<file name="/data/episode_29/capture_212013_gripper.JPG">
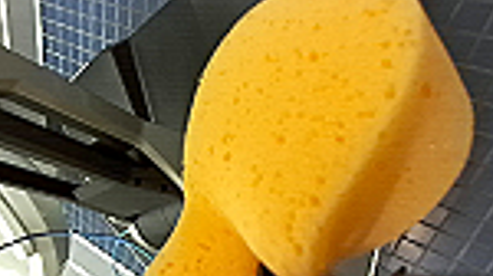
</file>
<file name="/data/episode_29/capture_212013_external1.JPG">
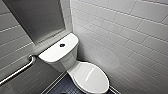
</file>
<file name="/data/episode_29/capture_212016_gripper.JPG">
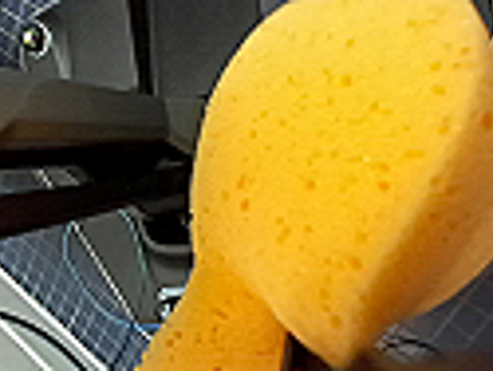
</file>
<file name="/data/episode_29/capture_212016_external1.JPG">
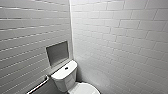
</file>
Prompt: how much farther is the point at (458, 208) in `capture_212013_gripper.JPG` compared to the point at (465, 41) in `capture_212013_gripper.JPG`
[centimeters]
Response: Around 7.9cm

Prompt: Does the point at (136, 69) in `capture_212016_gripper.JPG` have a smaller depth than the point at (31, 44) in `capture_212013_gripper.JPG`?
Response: Yes

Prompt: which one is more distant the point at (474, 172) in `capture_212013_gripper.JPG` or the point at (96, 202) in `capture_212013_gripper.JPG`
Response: The point at (474, 172) in `capture_212013_gripper.JPG`

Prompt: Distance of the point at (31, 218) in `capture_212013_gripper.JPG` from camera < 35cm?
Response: No

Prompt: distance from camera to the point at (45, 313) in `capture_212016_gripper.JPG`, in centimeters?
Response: Around 102.0cm

